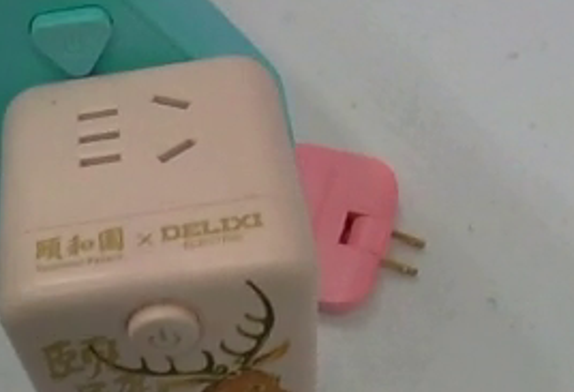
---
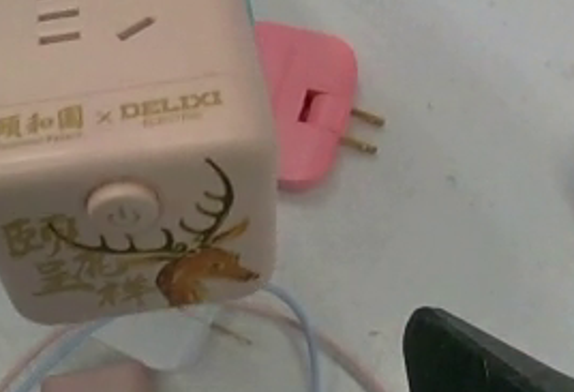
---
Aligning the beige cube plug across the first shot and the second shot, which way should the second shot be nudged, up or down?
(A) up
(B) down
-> B
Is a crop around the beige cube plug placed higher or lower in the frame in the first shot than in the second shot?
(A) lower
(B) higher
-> A
